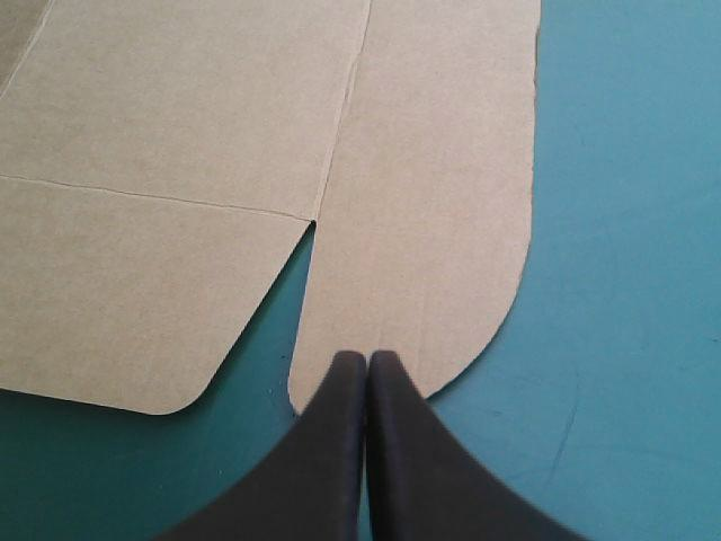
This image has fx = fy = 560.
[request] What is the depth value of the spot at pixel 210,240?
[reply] 25.7 cm.
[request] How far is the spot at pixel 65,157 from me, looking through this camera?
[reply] 28.4 cm.
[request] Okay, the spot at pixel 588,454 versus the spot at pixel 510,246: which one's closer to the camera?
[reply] The spot at pixel 588,454.
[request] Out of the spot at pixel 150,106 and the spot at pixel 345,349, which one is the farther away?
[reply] The spot at pixel 150,106.
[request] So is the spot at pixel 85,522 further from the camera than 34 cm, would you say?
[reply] No.
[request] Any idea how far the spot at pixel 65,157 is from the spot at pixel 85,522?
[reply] 17.1 cm.
